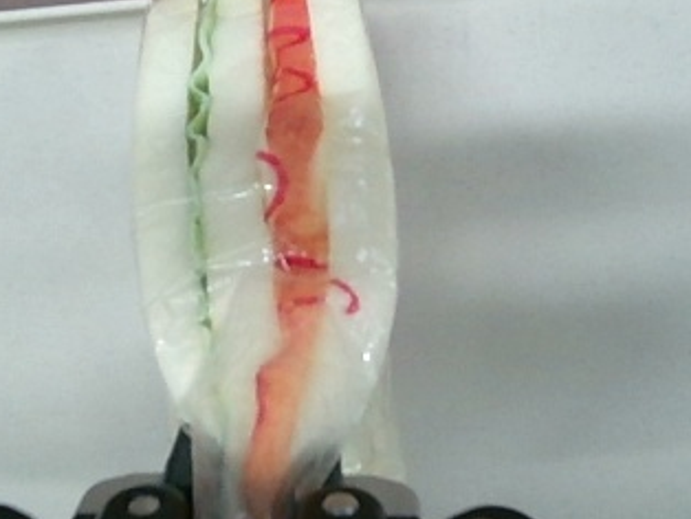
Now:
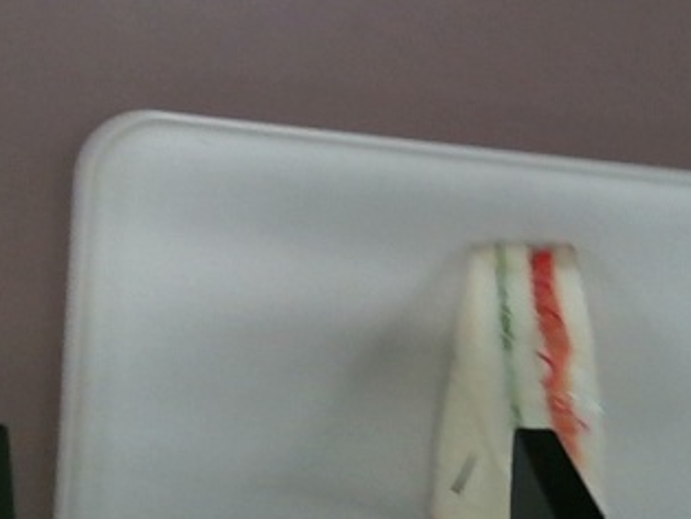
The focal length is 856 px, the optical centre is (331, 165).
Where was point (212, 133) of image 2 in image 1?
out of view
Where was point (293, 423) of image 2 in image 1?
[120, 430]
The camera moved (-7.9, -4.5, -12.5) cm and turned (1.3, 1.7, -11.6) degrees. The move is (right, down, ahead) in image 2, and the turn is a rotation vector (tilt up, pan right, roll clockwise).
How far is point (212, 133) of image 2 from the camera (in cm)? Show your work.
Same point in image 1: out of view, so can't triangulate
Depth ~ 38.5 cm
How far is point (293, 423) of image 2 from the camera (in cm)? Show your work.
Same point in image 1: (120, 430)
Lens distortion: small
Without the rotation = (120, 430) rotated by (-1.3, -1.7, 11.6) degrees = (40, 402)
Shift in x = 40 - 293 = -253 px
Pixels from centre = 40 - 331 = -291 px
Depth = (focal length * move right - pixels from centre * move ahead) / shift = (856 * (-7.9) - (-291) * (-12.5)) / (-253) = (-6762.4 - 3637.5) / (-253) = -10399.9 / (-253) = 41.1 cm
